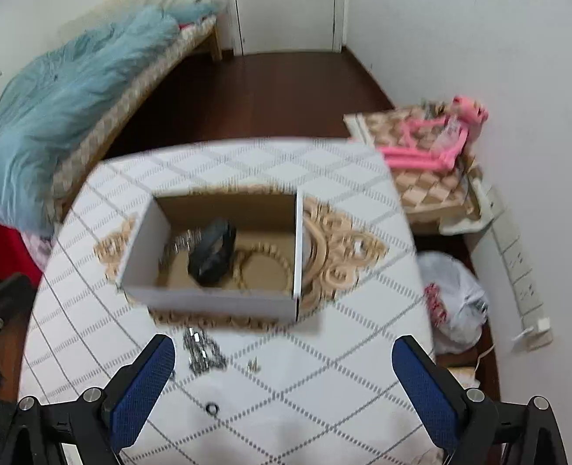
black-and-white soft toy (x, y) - Not found
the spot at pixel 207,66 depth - 1866 millimetres
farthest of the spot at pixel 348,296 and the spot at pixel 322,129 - The spot at pixel 322,129
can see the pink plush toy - True
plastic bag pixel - 455,305
